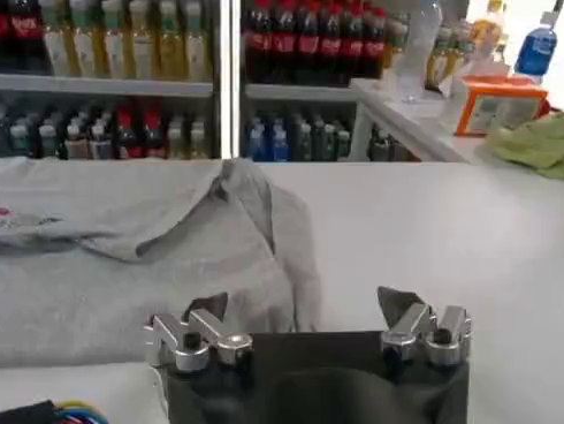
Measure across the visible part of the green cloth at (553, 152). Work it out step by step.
Physical size ~ 9.5 cm
Opposite edges: (544, 116), (560, 179)
Apparent size = sqrt((560 - 544)**2 + (179 - 116)**2) = 65 px
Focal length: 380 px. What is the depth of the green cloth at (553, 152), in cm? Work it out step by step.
Distance = focal length * physical size / apparent size = 380 * 9.5 / 65 = 55.5 cm
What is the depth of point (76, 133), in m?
1.12
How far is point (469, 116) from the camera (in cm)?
65.3
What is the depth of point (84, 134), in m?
1.13
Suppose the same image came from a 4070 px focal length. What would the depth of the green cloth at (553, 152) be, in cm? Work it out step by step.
Distance = focal length * physical size / apparent size = 4070 * 9.5 / 65 = 594.8 cm
